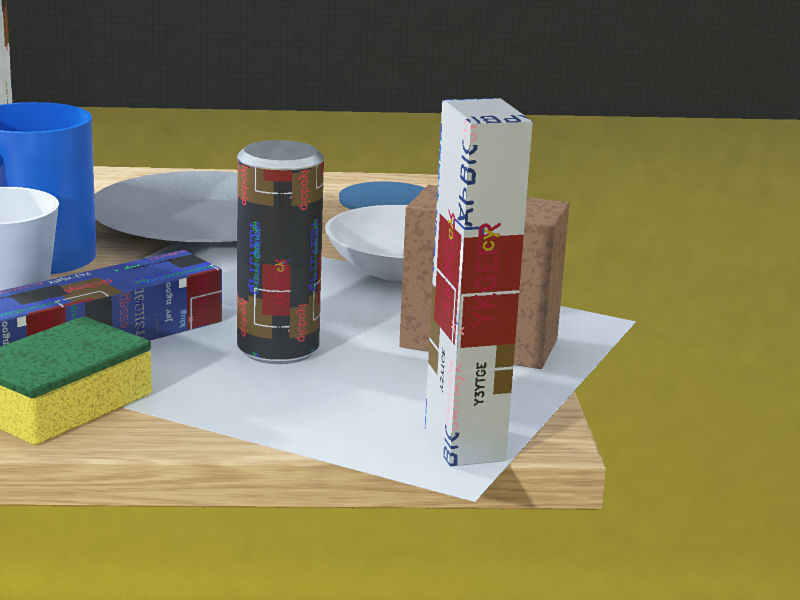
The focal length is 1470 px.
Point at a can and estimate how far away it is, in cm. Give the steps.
Location: (279, 250)
Endpoints: (280, 140), (280, 363)
Size in pixels = 363 - 140 = 223 px
Physical size ~ 14.0 cm
Distance = focal length * physical size / size in pixels = 1470 * 14.0 / 223 = 92.3 cm
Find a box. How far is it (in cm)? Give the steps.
Location: (476, 278)
Endpoints: (467, 464), (488, 99)
Size in pixels = sqrt((488 - 467)**2 + (464 - 99)**2) = 366 px
Physical size ~ 20.1 cm
Distance = focal length * physical size / size in pixels = 1470 * 20.1 / 366 = 80.7 cm
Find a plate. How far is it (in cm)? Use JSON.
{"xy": [173, 207], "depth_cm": 120.1}
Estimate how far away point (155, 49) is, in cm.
402.5
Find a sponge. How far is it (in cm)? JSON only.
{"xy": [70, 378], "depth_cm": 82.0}
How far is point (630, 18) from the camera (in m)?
4.12
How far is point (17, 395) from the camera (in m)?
0.81
